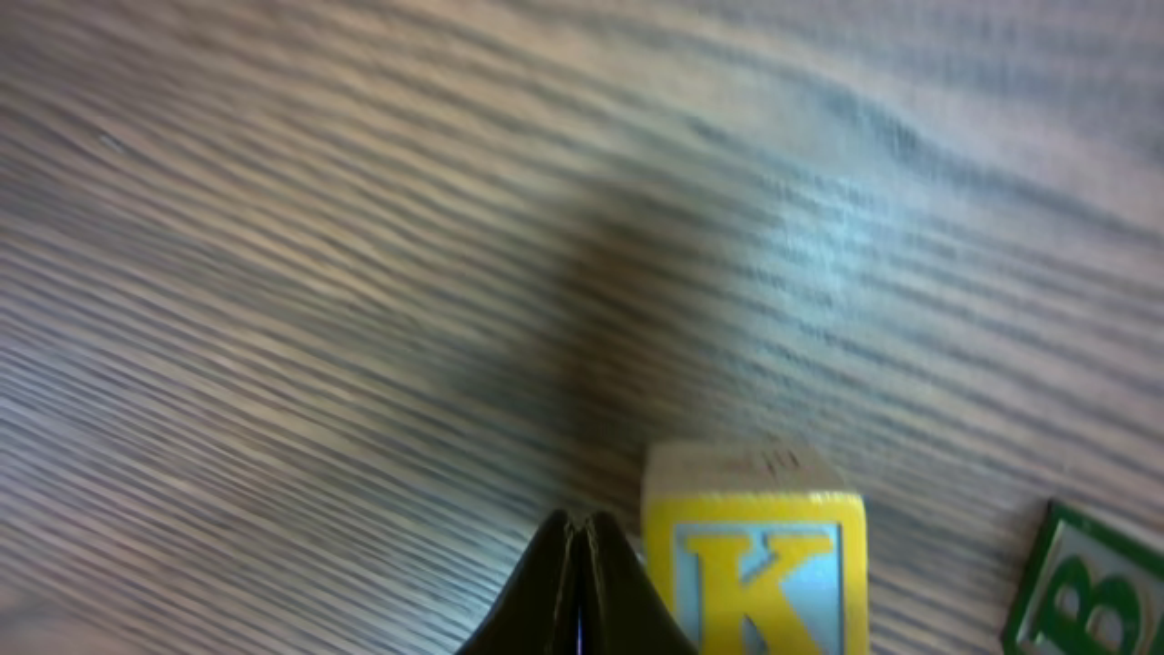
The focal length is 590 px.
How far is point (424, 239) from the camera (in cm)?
11.7
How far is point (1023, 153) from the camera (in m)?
0.100
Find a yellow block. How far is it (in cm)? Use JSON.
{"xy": [753, 512], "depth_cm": 8.3}
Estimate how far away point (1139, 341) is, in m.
0.099
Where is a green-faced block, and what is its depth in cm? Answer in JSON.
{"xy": [1088, 601], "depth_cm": 8.8}
